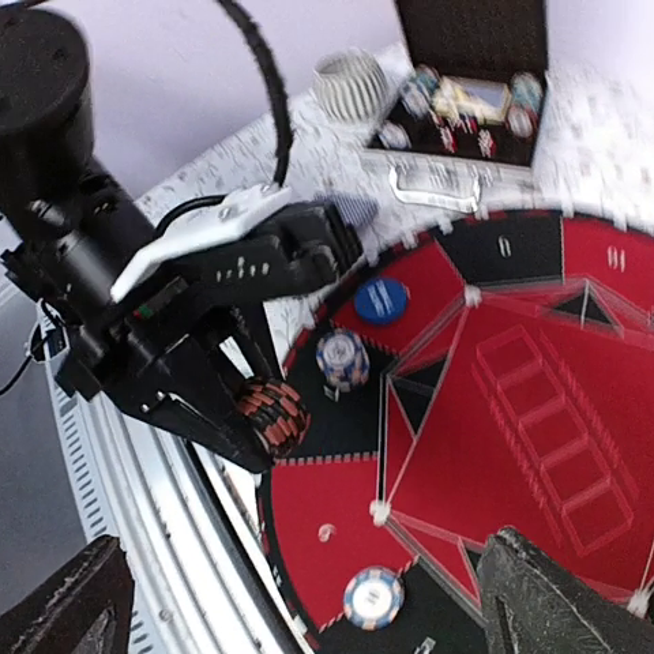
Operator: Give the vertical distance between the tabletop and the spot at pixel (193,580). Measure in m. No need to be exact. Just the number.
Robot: 0.00
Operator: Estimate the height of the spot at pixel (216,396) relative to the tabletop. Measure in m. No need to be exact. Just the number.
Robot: 0.19
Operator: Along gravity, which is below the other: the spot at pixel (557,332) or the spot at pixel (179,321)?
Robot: spot at pixel (557,332)
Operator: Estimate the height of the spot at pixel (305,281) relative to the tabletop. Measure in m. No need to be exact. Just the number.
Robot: 0.24
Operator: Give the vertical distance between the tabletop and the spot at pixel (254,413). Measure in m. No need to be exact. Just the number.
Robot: 0.17
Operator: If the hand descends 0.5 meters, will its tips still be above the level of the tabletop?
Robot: no
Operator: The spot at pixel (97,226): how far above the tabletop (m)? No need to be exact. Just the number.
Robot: 0.25
